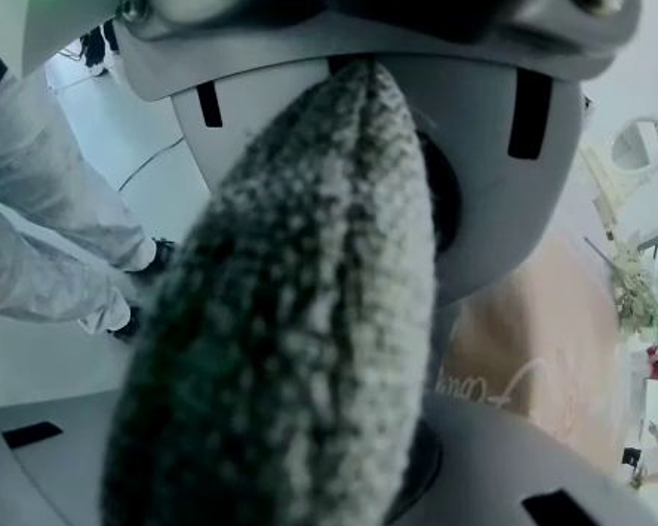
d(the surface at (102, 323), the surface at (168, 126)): 103.1 cm.
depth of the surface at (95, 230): 37.5 cm.
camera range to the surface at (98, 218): 37.2 cm.
